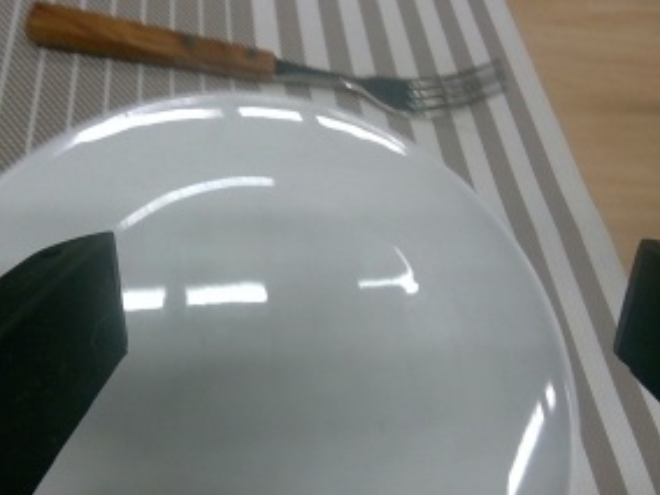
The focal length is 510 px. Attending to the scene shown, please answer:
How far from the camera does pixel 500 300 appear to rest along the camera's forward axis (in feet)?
0.60

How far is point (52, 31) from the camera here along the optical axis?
0.640 ft

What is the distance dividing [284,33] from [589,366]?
19.8cm

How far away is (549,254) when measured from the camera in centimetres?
21.7

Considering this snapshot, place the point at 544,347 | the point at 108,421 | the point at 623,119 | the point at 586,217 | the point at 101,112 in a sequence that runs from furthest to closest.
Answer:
1. the point at 623,119
2. the point at 586,217
3. the point at 101,112
4. the point at 544,347
5. the point at 108,421

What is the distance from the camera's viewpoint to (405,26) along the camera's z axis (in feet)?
0.86

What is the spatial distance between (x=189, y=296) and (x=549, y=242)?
0.499 ft

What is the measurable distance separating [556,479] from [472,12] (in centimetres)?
24.0

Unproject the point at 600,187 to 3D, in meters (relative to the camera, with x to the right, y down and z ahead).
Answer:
(0.130, -0.029, 0.243)

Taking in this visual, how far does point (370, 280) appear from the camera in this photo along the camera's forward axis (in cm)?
18.6

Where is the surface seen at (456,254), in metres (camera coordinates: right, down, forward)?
(0.048, 0.003, 0.192)

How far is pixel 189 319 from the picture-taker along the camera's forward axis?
0.17 meters

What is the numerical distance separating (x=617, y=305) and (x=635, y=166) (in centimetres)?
8.6

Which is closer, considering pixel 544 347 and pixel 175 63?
pixel 544 347

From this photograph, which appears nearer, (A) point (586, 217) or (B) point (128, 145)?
(B) point (128, 145)

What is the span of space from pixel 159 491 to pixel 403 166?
0.457 ft

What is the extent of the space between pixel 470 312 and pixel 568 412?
0.04 metres

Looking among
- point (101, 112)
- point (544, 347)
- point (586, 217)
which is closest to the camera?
point (544, 347)

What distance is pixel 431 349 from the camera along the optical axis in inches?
7.04

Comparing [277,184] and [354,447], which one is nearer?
[354,447]

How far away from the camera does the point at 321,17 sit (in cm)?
25.2

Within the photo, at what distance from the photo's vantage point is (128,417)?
14.9cm

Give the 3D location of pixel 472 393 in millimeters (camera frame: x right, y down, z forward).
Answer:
(49, 50, 173)
